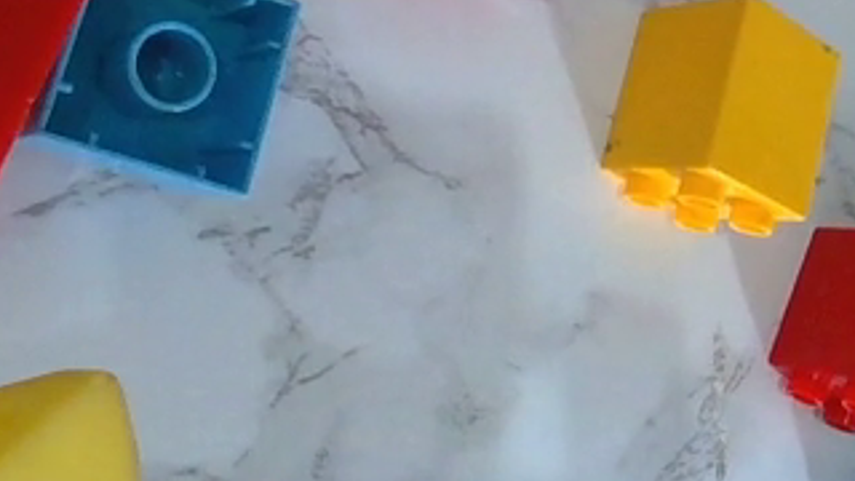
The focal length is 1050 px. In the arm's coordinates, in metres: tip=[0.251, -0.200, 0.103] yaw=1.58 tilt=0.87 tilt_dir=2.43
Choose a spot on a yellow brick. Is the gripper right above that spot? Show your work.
Yellow brick: pixel (717, 105)
Where the gripper would land: (159, 329)
Offset right in the image ≈ 0.098 m
Offset up in the image ≈ 0.041 m
Image right, in the arm's axes = (cos(yaw), sin(yaw)) = (cos(1.58), sin(1.58)) = (-0.009, 1.000)
Image up, in the arm's axes = (-sin(yaw), cos(yaw)) = (-1.000, -0.009)
Move = offset right · image right + offset up · image up = 0.098 · (-0.009, 1.000) + 0.041 · (-1.000, -0.009) = (-0.042, 0.098) m
Goal = tip + move = (0.251, -0.200) + (-0.042, 0.098) = (0.209, -0.102) m
Length of the move = √((-0.042)² + 0.098²) = 0.107 m
Lined up (within 0.02 m)? 0.107 ≥ 0.02, so no
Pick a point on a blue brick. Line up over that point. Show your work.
Blue brick: pixel (169, 62)
Where the gripper would land: (159, 329)
Offset right in the image ≈ -0.006 m
Offset up in the image ≈ 0.041 m
Image right, in the arm's axes = (cos(yaw), sin(yaw)) = (cos(1.58), sin(1.58)) = (-0.009, 1.000)
Image up, in the arm's axes = (-sin(yaw), cos(yaw)) = (-1.000, -0.009)
Move = offset right · image right + offset up · image up = -0.006 · (-0.009, 1.000) + 0.041 · (-1.000, -0.009) = (-0.041, -0.006) m
Goal = tip + move = (0.251, -0.200) + (-0.041, -0.006) = (0.210, -0.206) m
Length of the move = √((-0.041)² + (-0.006)²) = 0.041 m
Lined up to begin with (within 0.02 m)? 0.041 ≥ 0.02, so no
